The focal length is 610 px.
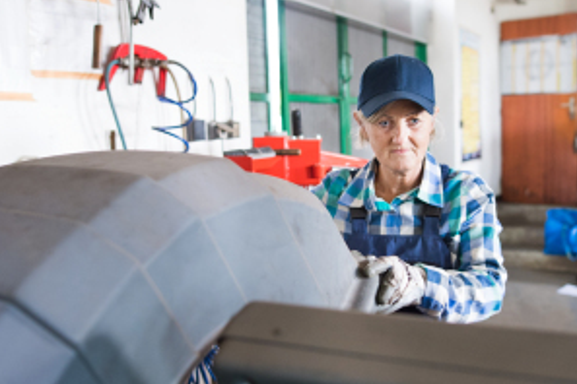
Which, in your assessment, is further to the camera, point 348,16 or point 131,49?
point 348,16

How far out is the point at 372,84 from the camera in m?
1.64

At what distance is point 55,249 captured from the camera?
487 mm

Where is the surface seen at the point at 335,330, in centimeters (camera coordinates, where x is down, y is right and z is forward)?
(11, 4, 46)

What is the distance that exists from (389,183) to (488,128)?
5.77m

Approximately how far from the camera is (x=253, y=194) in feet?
2.09

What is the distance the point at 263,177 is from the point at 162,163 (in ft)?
0.41

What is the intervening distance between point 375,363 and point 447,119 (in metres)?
5.71

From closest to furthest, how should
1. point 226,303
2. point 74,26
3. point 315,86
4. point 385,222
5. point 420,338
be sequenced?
point 420,338 → point 226,303 → point 385,222 → point 74,26 → point 315,86

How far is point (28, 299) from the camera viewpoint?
457 millimetres

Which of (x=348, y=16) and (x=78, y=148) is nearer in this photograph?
(x=78, y=148)

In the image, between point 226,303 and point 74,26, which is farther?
point 74,26

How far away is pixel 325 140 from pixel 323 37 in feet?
2.35

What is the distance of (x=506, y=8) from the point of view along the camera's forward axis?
727 centimetres

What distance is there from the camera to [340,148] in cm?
452

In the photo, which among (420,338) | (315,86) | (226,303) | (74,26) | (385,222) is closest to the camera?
(420,338)

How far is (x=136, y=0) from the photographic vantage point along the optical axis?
2.25 metres

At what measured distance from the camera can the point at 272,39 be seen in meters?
3.64

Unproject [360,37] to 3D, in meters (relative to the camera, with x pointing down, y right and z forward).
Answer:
(-1.21, 0.57, 4.73)

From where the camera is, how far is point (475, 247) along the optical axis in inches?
61.2

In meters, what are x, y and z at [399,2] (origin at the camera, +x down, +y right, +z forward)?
(-1.64, 0.96, 5.18)

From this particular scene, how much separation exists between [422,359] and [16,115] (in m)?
1.75

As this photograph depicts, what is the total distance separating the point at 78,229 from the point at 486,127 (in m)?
7.03
